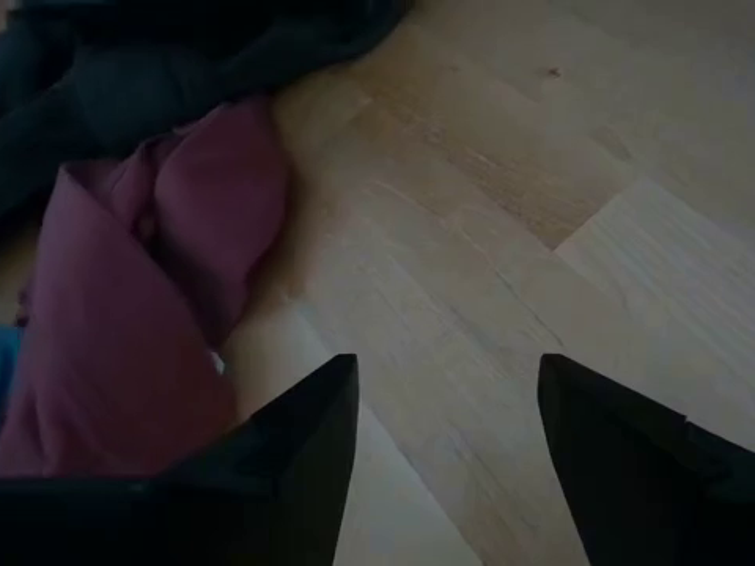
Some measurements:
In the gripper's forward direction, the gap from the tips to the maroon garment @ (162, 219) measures 11 cm.
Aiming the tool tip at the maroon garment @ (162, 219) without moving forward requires 11 cm left and 1 cm up.
